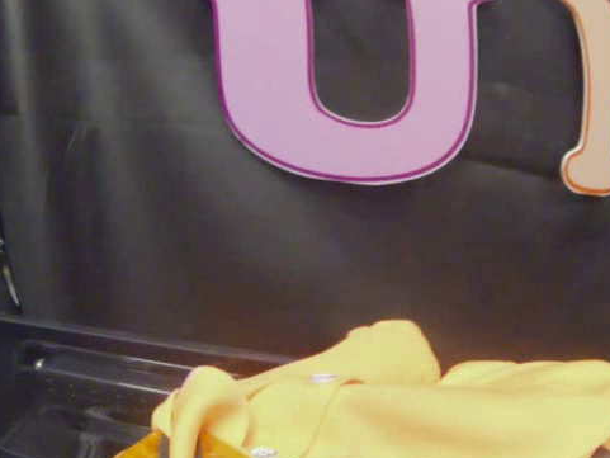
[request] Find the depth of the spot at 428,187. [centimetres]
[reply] 43.5
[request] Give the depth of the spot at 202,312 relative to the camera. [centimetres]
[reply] 49.6
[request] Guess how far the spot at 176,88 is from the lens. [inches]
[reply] 16.3
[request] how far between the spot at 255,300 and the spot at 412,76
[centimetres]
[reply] 34.0
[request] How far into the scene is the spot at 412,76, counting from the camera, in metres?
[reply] 0.396
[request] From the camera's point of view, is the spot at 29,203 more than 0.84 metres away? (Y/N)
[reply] N
